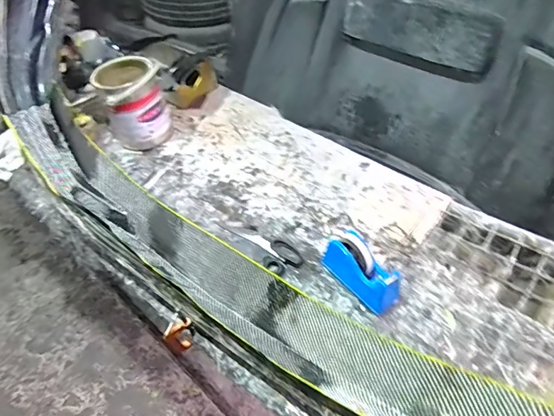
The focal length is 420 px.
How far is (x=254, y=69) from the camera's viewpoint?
79.82 inches

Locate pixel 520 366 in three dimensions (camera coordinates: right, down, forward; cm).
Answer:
(42.2, 27.5, 72.1)

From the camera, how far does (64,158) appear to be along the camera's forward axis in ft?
3.488

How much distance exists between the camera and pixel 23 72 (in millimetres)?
1105

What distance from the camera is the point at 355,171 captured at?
1.075m

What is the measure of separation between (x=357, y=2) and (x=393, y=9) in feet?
0.509

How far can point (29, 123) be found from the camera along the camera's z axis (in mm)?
1040

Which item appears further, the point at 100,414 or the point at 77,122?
the point at 100,414

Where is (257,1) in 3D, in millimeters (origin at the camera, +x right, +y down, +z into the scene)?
(-86, -924, 1884)

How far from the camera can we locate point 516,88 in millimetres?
1438

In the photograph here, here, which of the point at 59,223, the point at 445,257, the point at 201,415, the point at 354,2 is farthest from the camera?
the point at 354,2

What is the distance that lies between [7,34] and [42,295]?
46.35 inches

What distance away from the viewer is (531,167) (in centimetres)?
151.1

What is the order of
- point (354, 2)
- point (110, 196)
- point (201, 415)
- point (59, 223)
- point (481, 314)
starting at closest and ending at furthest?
point (481, 314) → point (110, 196) → point (59, 223) → point (201, 415) → point (354, 2)

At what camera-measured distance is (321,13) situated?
1.783 m

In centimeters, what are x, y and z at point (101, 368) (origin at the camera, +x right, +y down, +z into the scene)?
(-67.4, 61.6, 159.9)

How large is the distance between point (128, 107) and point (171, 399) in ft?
3.325

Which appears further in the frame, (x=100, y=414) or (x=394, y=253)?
(x=100, y=414)

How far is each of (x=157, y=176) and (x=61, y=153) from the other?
0.786 ft

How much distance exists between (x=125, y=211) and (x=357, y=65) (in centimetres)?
124.1

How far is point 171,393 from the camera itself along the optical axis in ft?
4.925

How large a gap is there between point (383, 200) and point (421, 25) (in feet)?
3.040

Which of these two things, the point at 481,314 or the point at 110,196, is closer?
the point at 481,314
